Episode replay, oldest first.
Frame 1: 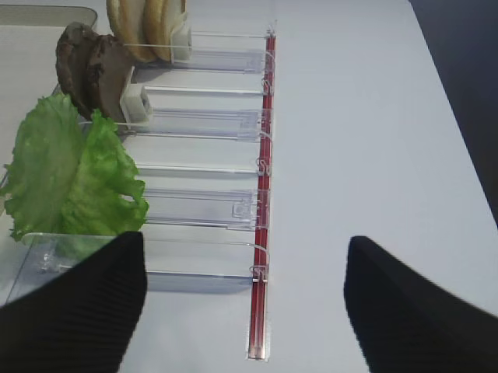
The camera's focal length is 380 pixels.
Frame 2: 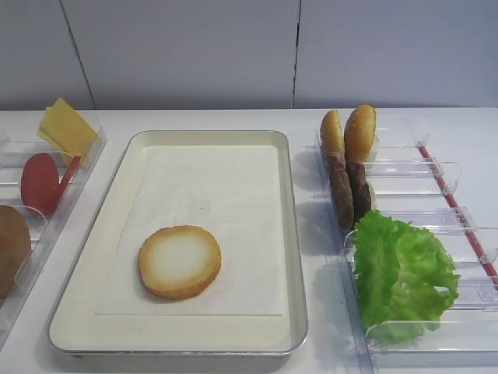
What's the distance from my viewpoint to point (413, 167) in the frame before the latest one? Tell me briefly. It's 37.1 cm away.
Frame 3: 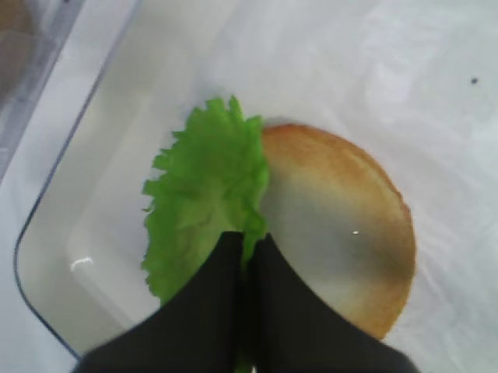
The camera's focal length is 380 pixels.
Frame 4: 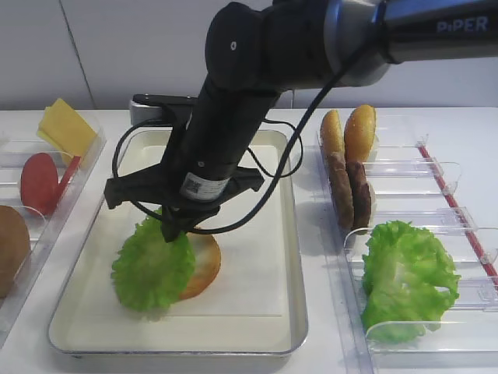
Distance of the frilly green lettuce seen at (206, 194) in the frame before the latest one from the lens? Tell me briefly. Its depth is about 15.7 cm.
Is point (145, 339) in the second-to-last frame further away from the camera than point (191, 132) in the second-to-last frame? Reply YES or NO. NO
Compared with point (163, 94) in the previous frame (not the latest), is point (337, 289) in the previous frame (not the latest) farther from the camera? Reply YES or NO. NO
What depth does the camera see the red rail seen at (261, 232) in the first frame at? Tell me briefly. Somewhere near 32.6 cm.
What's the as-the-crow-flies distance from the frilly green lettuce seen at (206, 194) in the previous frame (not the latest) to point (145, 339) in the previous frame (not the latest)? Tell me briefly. Looks like 9.7 cm.
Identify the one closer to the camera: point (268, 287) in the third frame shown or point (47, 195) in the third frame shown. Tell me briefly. Point (268, 287) in the third frame shown sits closer.
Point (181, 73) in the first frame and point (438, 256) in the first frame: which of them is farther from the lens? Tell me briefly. Point (181, 73) in the first frame is further.
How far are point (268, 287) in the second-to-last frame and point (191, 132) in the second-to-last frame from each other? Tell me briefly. About 9.8 cm apart.
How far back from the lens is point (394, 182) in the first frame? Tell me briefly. Estimated at 36.0 cm.
